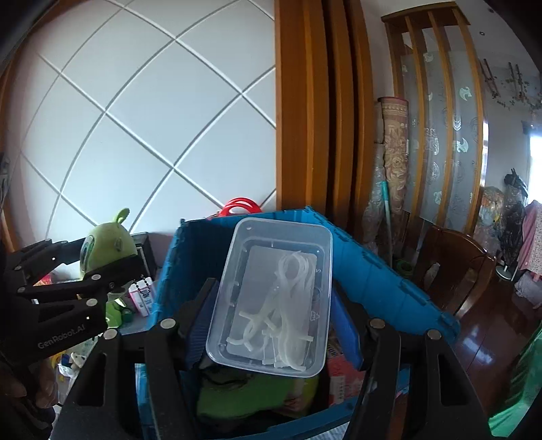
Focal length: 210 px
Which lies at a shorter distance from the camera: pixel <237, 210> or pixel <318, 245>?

pixel <318, 245>

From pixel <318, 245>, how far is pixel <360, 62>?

1.089 m

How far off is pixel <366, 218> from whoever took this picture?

1.036 m

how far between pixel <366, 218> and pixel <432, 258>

0.429 m

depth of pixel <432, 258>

0.804 m

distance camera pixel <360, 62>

0.698 m

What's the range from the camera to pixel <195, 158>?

0.786 m

